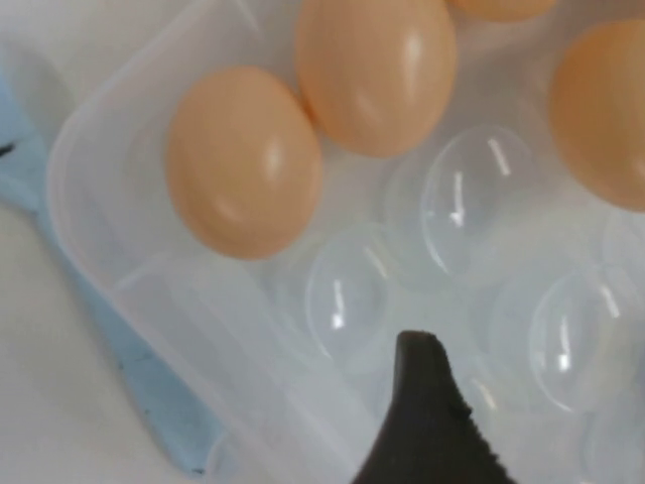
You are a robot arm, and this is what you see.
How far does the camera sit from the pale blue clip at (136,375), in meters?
The camera is 0.212 m from the pale blue clip at (136,375).
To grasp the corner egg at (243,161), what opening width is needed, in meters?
That'd be about 0.041 m.
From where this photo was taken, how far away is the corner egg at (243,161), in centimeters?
The camera is 14.9 cm from the corner egg at (243,161).
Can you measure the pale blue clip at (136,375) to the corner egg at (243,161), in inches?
About 4.0 in apart.
